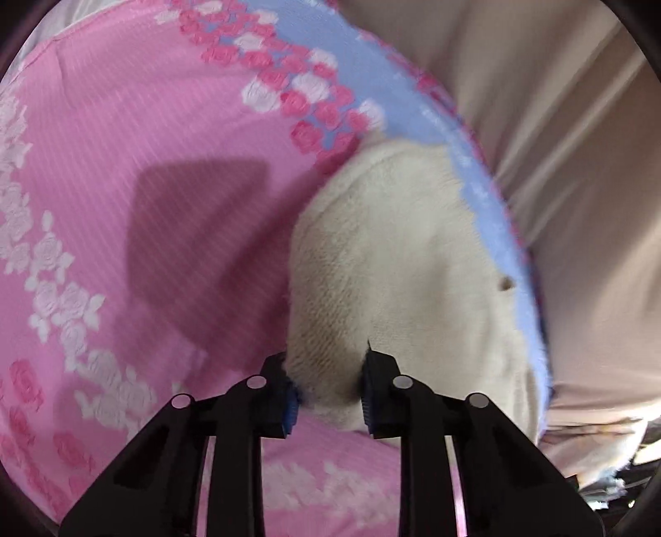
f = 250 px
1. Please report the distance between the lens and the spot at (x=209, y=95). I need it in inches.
5.6 inches
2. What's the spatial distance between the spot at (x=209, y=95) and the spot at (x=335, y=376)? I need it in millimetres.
203 millimetres
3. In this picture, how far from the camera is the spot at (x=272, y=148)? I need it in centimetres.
16.6 centimetres
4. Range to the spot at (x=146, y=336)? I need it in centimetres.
11.2 centimetres
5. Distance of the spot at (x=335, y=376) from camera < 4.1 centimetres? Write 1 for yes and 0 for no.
0
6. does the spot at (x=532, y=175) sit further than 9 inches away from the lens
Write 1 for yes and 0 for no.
1
